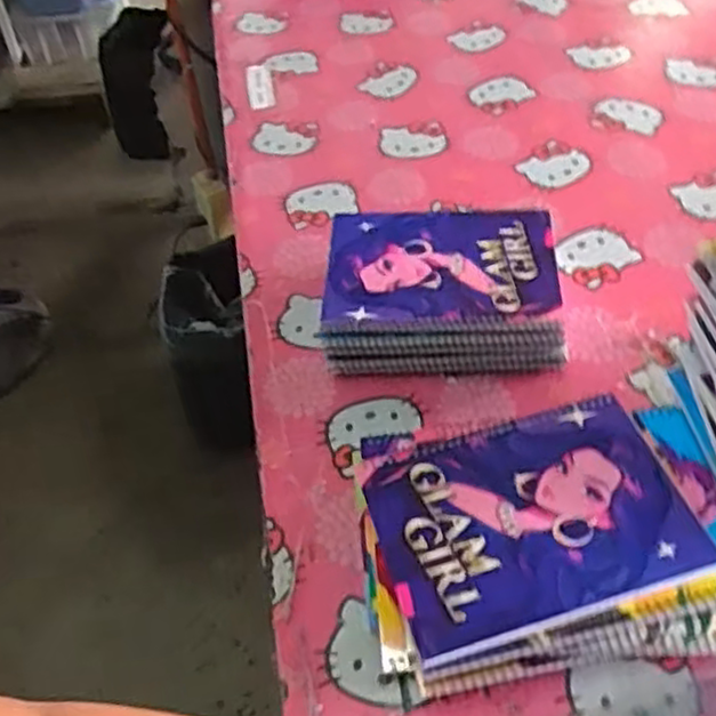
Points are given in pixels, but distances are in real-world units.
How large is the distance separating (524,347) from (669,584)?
229 millimetres

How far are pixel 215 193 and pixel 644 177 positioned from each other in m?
0.952

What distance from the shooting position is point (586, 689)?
511mm

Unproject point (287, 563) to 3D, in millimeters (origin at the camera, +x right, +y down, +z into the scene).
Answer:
(-51, 148, 591)

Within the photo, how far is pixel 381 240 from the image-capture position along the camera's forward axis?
735mm

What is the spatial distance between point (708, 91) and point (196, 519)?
1.161 meters

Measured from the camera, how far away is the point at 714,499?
548 mm

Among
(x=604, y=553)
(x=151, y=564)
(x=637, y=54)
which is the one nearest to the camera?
(x=604, y=553)

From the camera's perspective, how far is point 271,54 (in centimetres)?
112.6

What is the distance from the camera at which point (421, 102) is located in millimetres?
992

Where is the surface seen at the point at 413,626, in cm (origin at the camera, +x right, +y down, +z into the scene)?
(3.3, 15.8, 48.5)

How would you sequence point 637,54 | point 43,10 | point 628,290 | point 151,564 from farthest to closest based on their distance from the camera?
point 43,10 → point 151,564 → point 637,54 → point 628,290

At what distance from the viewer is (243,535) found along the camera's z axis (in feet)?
5.147

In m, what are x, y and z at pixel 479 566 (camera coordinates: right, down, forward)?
(0.076, 0.131, 0.513)

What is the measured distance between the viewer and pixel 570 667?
1.643 feet

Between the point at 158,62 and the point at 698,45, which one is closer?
the point at 698,45

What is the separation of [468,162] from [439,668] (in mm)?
583

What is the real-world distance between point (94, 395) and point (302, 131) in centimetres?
99.7

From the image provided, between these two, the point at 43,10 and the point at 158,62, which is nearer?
the point at 158,62

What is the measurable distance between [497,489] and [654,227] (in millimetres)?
393

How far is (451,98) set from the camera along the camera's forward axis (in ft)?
3.275

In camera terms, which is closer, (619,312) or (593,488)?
(593,488)

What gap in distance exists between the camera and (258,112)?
102.2 centimetres
